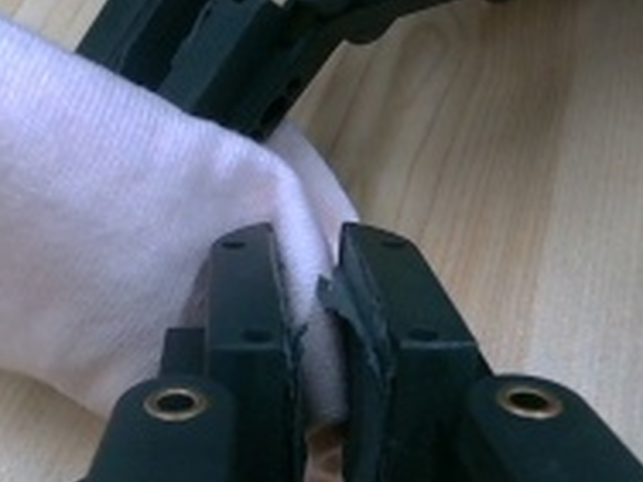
**What distance separates the small pink cloth near <42, 258> from the camera?**
0.086 m.

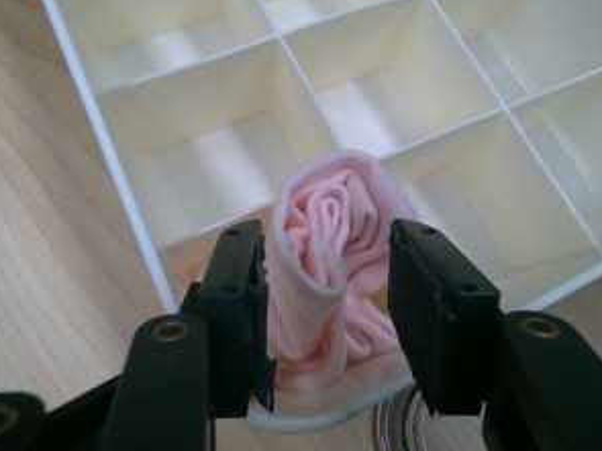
**What distance separates pixel <107, 176> from the camera?**
0.185 m.

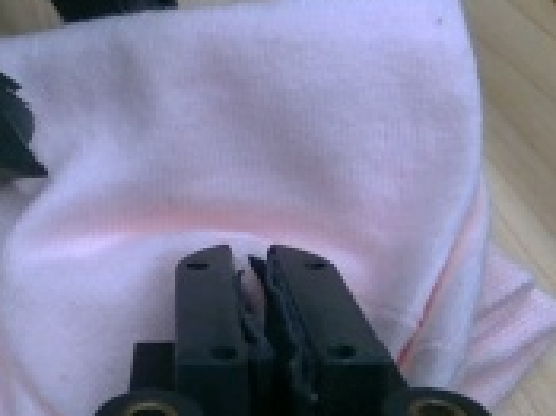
**What distance separates the pink sock near <281, 147> from the camera?**
0.097 m.

